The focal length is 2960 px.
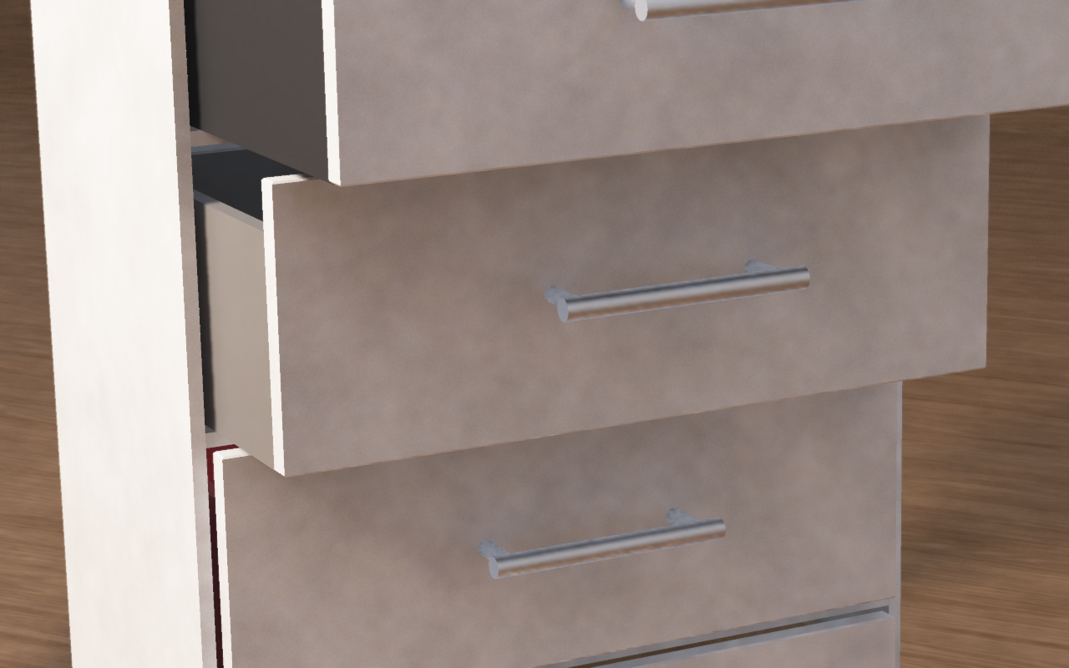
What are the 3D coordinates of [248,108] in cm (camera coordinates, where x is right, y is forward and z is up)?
(-12.4, 128.9, 9.8)

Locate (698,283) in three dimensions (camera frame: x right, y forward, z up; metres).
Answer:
(0.074, 1.337, 0.023)

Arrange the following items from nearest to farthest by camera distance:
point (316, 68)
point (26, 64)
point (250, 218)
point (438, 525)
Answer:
point (316, 68)
point (250, 218)
point (438, 525)
point (26, 64)

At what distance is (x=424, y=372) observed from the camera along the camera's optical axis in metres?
1.321

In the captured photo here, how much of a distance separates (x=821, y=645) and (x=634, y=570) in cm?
12.5

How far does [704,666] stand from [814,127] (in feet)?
1.127

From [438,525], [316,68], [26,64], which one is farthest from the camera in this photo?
[26,64]

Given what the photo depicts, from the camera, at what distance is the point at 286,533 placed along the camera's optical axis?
139.5 cm

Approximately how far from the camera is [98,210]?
1.459 meters

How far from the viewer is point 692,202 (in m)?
1.365

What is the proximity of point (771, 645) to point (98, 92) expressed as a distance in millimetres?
445

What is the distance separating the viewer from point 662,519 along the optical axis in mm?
1487

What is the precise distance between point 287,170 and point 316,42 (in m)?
0.301

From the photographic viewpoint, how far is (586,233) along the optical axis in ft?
4.408

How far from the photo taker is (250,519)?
4.543 feet

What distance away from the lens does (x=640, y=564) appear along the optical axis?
1487 mm

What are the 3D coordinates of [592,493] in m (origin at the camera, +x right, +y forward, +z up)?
(0.029, 1.466, -0.079)

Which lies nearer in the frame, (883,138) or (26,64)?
(883,138)

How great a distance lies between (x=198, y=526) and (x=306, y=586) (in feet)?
0.198

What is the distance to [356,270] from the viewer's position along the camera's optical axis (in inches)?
51.02

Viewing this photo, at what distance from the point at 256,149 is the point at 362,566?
9.23 inches

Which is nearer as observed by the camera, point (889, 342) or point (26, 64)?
point (889, 342)

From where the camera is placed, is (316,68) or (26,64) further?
(26,64)
